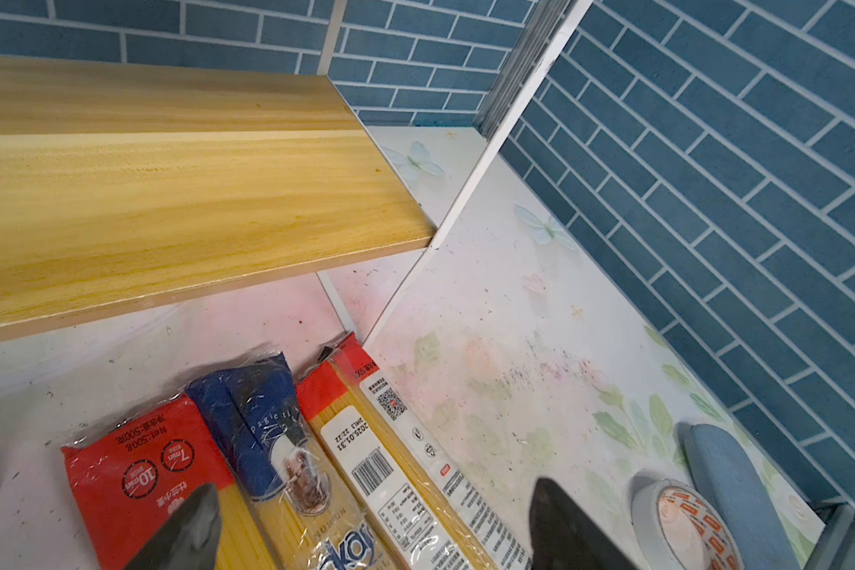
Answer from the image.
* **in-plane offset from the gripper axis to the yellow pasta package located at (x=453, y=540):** Right by 5.8 centimeters, down by 23.2 centimeters.
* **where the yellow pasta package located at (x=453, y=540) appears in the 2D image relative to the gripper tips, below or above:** Below.
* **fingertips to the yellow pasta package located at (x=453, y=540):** 26.9 centimeters.
